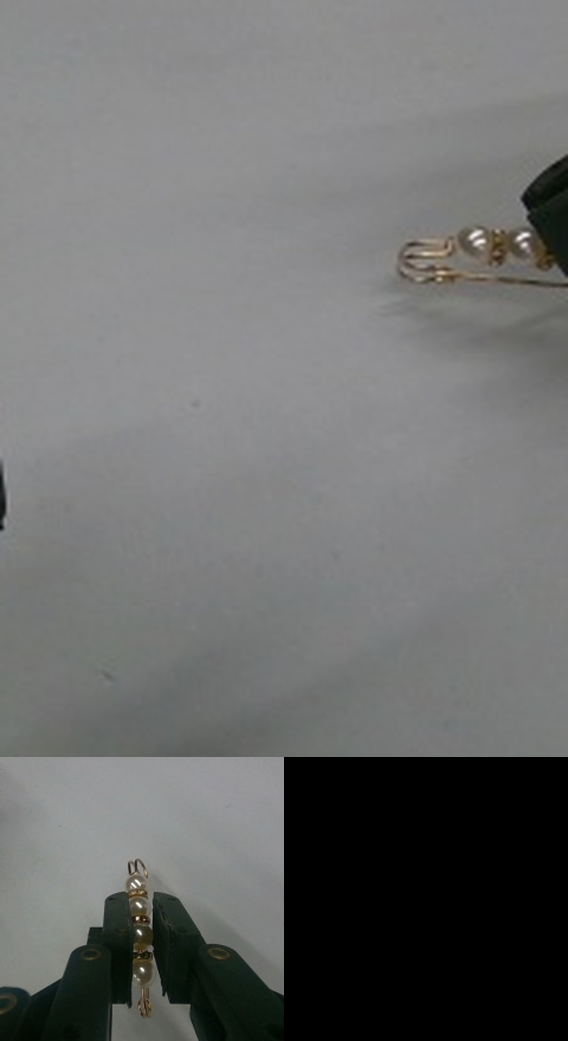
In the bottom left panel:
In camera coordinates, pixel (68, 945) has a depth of 144 millimetres.
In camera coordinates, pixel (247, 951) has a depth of 128 millimetres.
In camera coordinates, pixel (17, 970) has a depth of 145 millimetres.
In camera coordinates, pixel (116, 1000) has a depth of 76 millimetres.
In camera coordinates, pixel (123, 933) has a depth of 78 millimetres.
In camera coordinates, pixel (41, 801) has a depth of 183 millimetres.
